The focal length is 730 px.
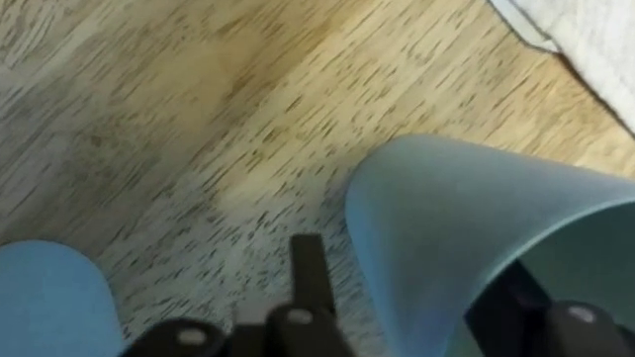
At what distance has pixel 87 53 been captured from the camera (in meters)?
0.24

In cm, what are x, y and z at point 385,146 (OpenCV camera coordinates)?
(2.4, -1.2, 26.9)

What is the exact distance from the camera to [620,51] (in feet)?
0.93

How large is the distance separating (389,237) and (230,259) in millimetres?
84

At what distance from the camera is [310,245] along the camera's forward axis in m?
0.16

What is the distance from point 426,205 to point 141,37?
11.4 centimetres

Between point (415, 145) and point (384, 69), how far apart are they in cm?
3.2

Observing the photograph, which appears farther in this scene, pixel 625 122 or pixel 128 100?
pixel 625 122

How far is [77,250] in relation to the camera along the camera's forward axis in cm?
25.8

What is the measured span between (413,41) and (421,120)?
3.0 centimetres

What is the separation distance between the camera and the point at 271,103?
0.852 feet

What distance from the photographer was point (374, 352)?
29.9cm

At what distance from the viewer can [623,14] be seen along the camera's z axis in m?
0.28

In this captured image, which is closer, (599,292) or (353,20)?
(599,292)

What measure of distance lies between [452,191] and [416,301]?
0.04 meters

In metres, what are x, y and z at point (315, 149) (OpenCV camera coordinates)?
(-0.001, -0.010, 0.268)

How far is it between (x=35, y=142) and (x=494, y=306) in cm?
16.6

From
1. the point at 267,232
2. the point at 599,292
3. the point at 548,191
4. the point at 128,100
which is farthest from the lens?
the point at 267,232

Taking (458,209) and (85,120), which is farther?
(85,120)

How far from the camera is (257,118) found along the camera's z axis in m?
0.26

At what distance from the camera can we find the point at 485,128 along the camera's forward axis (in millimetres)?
281

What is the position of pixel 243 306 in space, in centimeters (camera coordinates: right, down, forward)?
(-2.9, 4.9, 27.8)

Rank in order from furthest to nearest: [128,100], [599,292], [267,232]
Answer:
[267,232]
[128,100]
[599,292]
